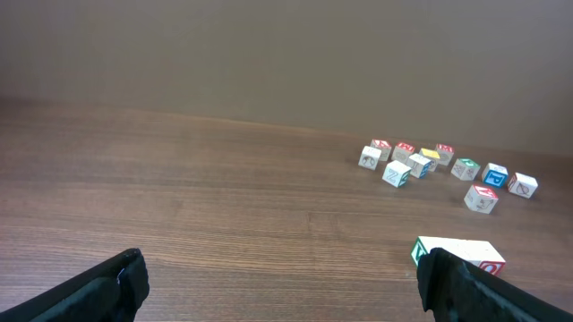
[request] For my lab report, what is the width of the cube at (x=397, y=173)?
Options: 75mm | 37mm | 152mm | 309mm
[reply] 37mm
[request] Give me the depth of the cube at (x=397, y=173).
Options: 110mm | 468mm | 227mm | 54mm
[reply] 468mm
